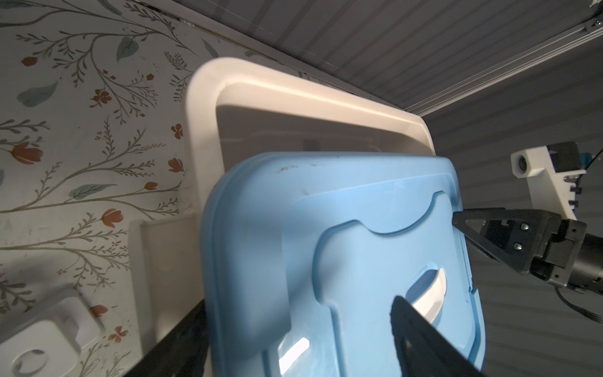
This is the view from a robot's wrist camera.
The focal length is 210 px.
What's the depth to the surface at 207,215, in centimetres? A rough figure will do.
About 8 centimetres.
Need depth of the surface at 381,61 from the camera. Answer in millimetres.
The camera is 504 millimetres from the surface at 381,61.
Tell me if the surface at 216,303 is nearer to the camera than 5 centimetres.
No
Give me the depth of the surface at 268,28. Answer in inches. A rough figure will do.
The camera is 14 inches from the surface at 268,28.
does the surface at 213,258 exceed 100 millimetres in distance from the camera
No
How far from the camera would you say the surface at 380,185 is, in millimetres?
Roughly 144 millimetres from the viewpoint.
